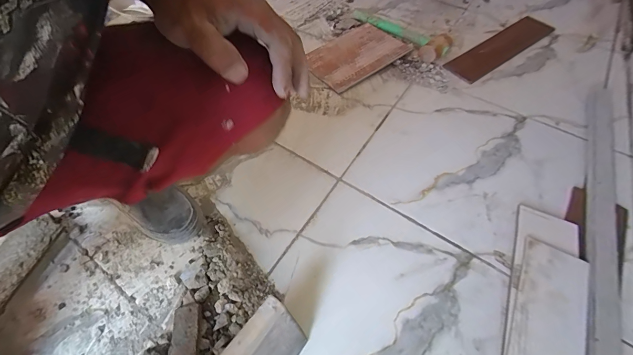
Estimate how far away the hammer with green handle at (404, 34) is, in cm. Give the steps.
Edges: (352, 17), (452, 44)
Physical size ≈ 30.4 cm
Apparent size = √((452 - 352)² + (44 - 17)²) = 104 px
Focal length ≈ 330 px
Depth = focal length × physical size / apparent size = 330 × 30.4 / 104 = 96.5 cm
